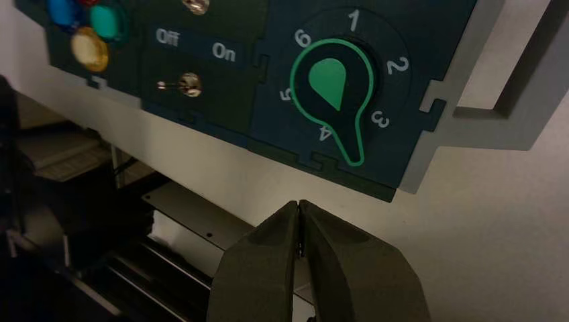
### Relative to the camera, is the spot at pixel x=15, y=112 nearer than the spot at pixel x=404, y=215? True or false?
false

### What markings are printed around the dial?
The numbers 1 to 6 are printed in white around it.

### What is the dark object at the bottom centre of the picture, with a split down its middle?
The gripper's fingers

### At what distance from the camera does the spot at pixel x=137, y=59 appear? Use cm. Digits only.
21.2

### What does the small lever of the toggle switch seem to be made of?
It seems to be made of shiny metal.

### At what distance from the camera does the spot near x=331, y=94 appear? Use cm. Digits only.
14.0

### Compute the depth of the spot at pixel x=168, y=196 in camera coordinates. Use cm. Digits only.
55.5

